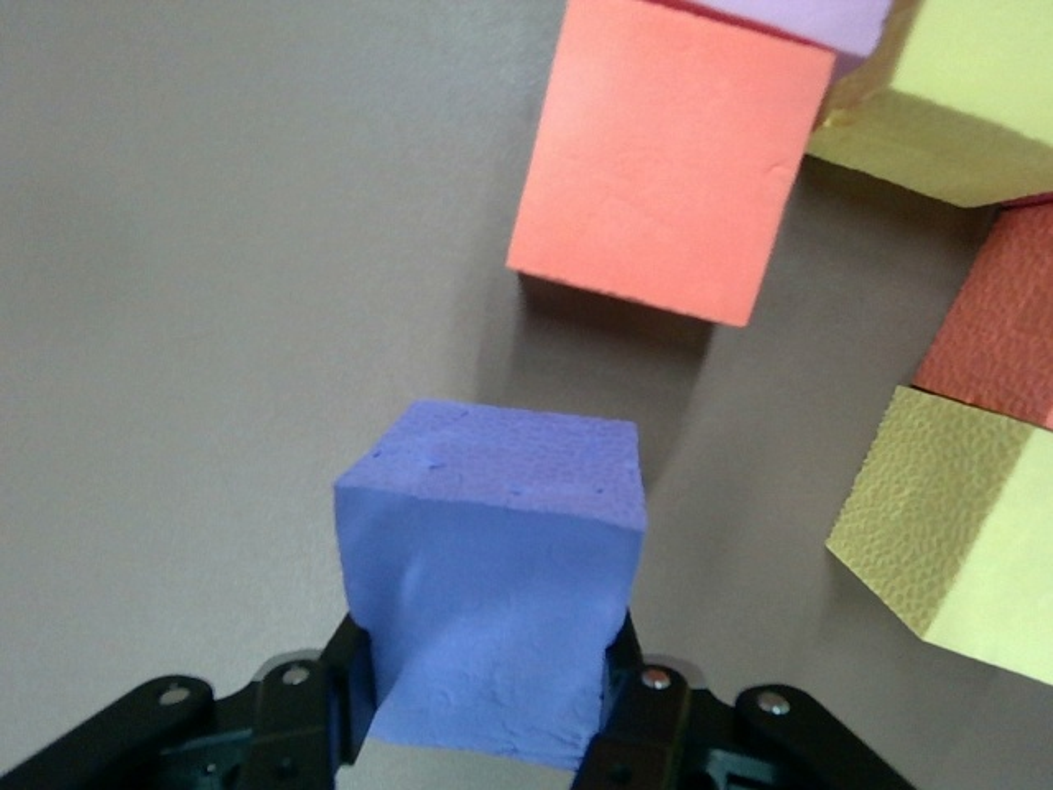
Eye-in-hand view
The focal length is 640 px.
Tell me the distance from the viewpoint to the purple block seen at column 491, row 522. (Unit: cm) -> about 12.1 centimetres
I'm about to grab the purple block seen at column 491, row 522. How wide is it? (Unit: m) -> about 0.057 metres
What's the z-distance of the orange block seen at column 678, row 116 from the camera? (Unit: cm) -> about 14.0 centimetres
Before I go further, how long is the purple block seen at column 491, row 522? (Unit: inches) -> about 3.2 inches
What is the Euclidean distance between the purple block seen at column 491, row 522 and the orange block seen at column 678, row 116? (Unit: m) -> about 0.096 metres
